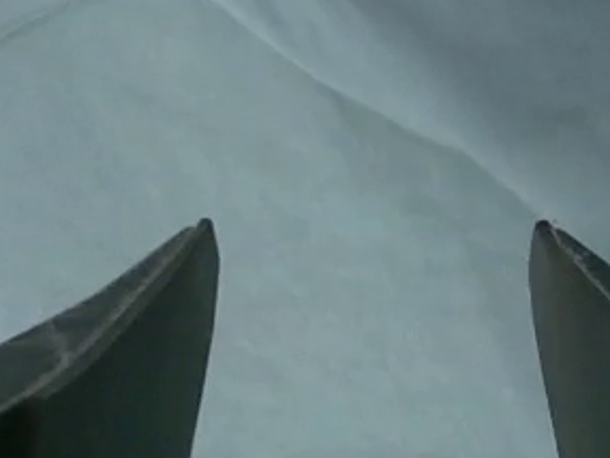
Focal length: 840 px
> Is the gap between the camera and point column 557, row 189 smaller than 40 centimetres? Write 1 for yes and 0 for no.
1
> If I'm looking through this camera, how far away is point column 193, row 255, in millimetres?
It's about 139 millimetres away.
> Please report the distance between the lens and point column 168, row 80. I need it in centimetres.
It's roughly 27.9 centimetres from the lens.
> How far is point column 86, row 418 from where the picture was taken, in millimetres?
That's 93 millimetres.
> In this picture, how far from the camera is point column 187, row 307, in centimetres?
Depth: 13.5 centimetres.
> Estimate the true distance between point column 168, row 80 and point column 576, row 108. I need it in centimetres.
Around 13.4 centimetres, point to point.
